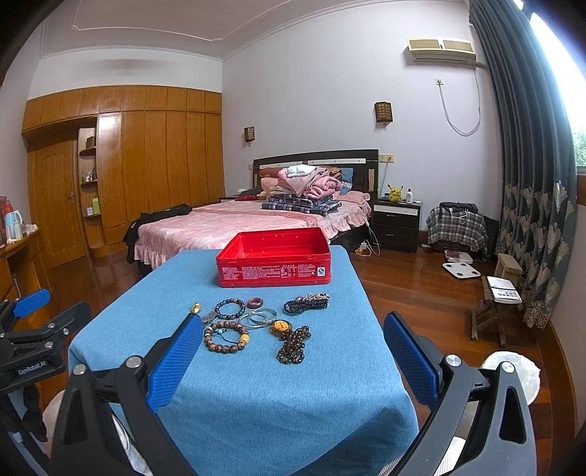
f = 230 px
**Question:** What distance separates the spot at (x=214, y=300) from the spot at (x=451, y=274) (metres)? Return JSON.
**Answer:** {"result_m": 1.77}

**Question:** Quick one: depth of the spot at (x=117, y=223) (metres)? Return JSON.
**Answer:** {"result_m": 2.43}

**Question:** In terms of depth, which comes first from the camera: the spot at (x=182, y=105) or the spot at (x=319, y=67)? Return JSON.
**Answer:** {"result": "spot at (x=319, y=67)"}

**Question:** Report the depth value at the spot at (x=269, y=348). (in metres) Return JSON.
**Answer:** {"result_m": 0.29}

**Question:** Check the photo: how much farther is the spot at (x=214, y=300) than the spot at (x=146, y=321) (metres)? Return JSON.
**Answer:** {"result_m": 0.08}

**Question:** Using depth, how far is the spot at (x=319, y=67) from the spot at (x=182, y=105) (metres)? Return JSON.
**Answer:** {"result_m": 2.23}

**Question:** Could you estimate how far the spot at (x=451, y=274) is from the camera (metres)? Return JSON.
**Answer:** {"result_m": 1.47}

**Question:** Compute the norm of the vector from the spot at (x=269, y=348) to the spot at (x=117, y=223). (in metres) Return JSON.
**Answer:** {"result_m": 3.27}

